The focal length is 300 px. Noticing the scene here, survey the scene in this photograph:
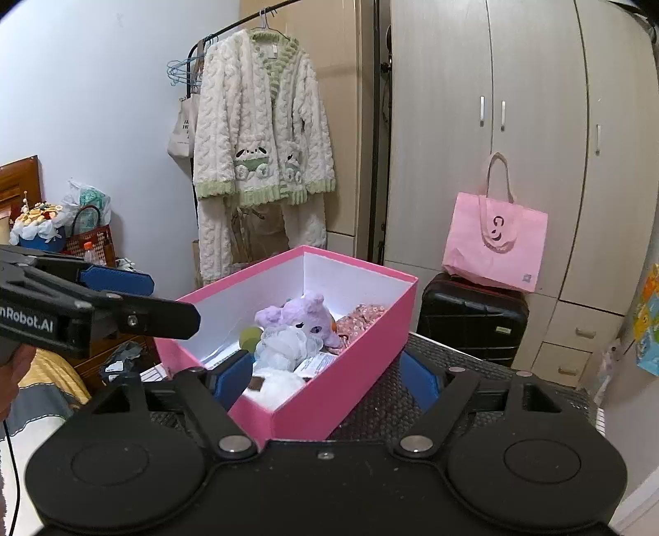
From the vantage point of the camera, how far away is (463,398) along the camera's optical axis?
7.5 cm

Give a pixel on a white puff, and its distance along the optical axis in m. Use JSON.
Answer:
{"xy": [284, 344], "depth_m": 0.348}

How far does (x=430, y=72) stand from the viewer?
2.637 feet

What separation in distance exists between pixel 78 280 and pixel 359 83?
121.6 centimetres

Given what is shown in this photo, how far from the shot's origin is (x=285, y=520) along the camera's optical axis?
0.038 m

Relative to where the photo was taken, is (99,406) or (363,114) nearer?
(99,406)

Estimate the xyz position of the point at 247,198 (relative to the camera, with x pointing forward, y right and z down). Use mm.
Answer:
(950, -251, -288)

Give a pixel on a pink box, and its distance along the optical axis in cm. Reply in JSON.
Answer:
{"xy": [363, 355], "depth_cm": 29.7}

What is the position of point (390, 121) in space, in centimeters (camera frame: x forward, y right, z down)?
(95.4, 23.2, -58.3)

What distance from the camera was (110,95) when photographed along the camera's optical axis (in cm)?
88.3

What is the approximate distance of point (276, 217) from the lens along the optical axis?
1.408 metres

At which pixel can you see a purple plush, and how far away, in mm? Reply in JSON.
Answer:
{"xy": [301, 316], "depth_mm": 365}

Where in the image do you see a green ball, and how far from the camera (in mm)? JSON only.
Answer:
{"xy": [250, 338], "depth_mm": 388}

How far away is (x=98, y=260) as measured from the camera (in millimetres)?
890

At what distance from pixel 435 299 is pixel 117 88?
60.14 inches

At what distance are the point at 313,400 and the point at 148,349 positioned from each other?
987mm

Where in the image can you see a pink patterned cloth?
(363, 318)

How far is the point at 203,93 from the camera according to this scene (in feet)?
2.532

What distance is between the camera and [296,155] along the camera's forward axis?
3.535 ft

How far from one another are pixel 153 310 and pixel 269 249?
142.0 cm

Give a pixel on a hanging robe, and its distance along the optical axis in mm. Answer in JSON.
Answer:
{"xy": [260, 124], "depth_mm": 888}

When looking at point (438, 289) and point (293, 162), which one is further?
point (293, 162)
